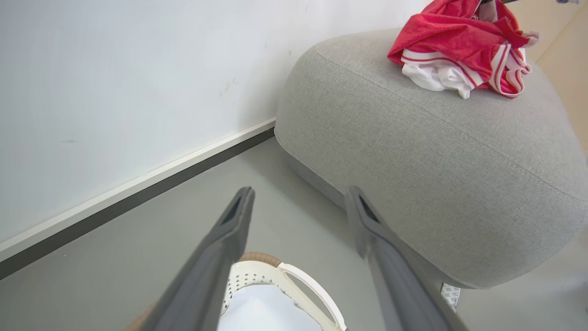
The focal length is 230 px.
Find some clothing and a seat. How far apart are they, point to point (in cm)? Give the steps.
Clothing: pixel (454, 41), depth ≈ 30.3 cm
Seat: pixel (413, 151), depth ≈ 35.2 cm
Offset in the image plane ≈ 15.5 cm
Depth offset = 35.2 − 30.3 = 4.9 cm
Distance = √(offset in the image plane² + depth offset²) = √(15.5² + 4.9²) = 16.3 cm
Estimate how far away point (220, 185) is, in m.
0.563
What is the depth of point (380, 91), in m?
0.368
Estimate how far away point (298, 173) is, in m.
0.586
